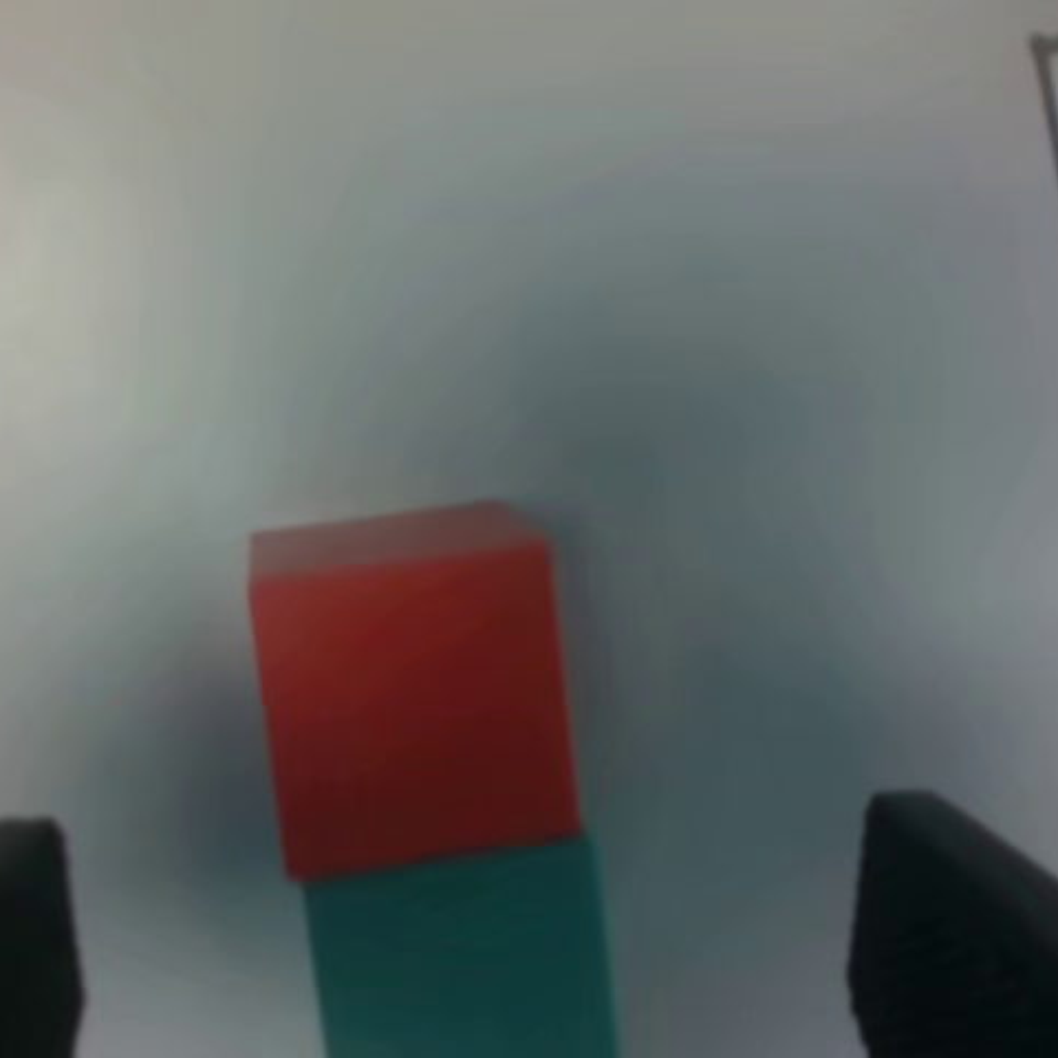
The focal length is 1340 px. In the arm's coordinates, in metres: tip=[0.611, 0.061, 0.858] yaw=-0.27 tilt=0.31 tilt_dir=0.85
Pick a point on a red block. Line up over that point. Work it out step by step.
Red block: at (408, 684)
Going straight down, the gripper lands at: (347, 698)
Gap right in the picture: about 0.008 m
Gap up in the picture: about 0.002 m
Picture right, in the arm's axes = (cos(yaw), sin(yaw)) = (cos(-0.27), sin(-0.27)) = (0.964, -0.267)
Picture up, in the arm's axes = (-sin(yaw), cos(yaw)) = (0.267, 0.964)
Move = gap right * picture right + gap up * picture up = 0.008 * (0.964, -0.267) + 0.002 * (0.267, 0.964) = (0.008, 0.000) m
Target = tip + move = (0.611, 0.061) + (0.008, 0.000) = (0.619, 0.061) m
Length of the move = sqrt(0.008^2 + 0.000^2) = 0.008 m
Lined up already (within 0.02 m)? 0.008 < 0.02, so yes
